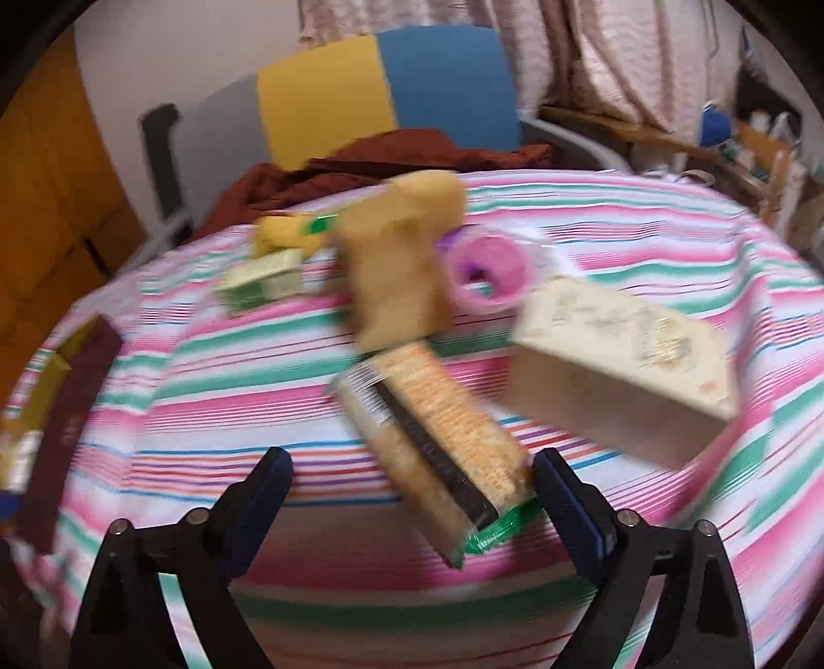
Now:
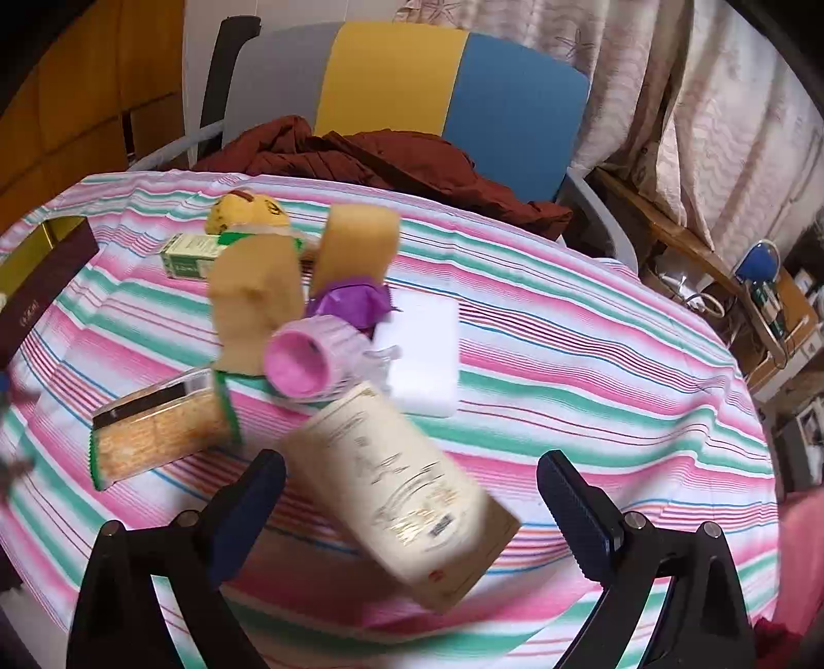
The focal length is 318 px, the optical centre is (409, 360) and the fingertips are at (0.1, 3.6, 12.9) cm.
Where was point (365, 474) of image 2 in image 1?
[606, 331]
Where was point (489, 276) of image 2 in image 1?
[534, 207]
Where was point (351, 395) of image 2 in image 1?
[544, 283]
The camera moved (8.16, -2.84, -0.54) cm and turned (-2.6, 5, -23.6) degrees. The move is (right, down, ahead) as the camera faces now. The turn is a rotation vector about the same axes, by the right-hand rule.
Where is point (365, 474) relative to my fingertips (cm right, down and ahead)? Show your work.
In image 1: (606, 331)
Lens distortion: too large to triangulate
Estimated depth: about 11.5 cm
Right of the camera: about -1.7 cm
Down from the camera: about 4.4 cm
Offset = (right, down, depth) - fingertips = (-1.7, 4.4, 11.5) - (0.1, 3.6, 12.9) = (-1.8, 0.8, -1.4) cm
Would the fingertips close on that exact spot? yes
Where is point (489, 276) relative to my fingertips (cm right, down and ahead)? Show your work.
In image 1: (534, 207)
Lens distortion: too large to triangulate
Estimated depth: about 28.8 cm
Right of the camera: about 7.6 cm
Down from the camera: about -7.9 cm
Offset = (right, down, depth) - fingertips = (7.6, -7.9, 28.8) - (0.1, 3.6, 12.9) = (7.5, -11.5, 15.9) cm
Would the fingertips close on that exact spot? no
